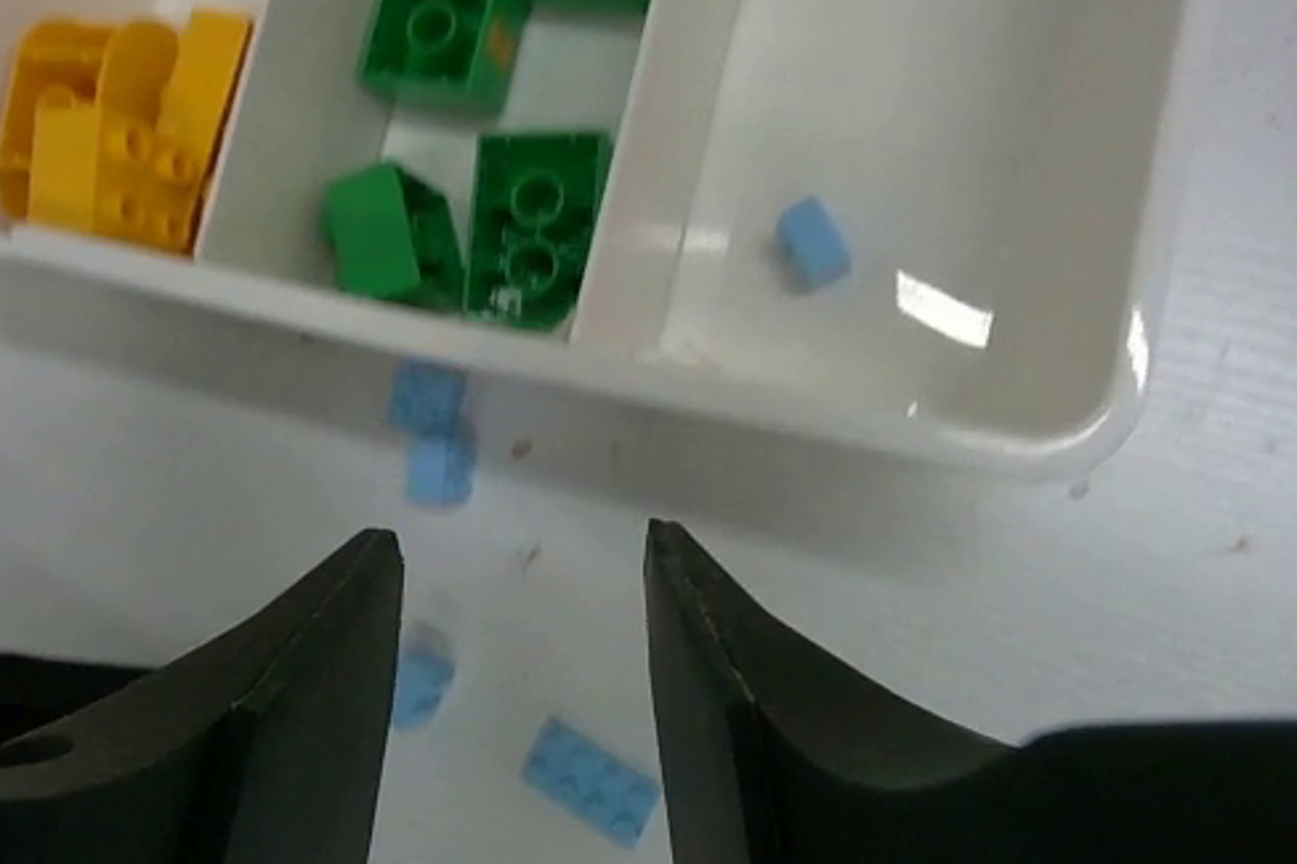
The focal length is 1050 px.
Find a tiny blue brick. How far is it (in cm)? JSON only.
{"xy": [601, 790], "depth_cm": 24.7}
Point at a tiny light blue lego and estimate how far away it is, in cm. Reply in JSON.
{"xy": [426, 671], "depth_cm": 26.1}
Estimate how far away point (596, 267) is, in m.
0.195
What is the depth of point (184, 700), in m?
0.086
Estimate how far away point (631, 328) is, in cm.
22.6
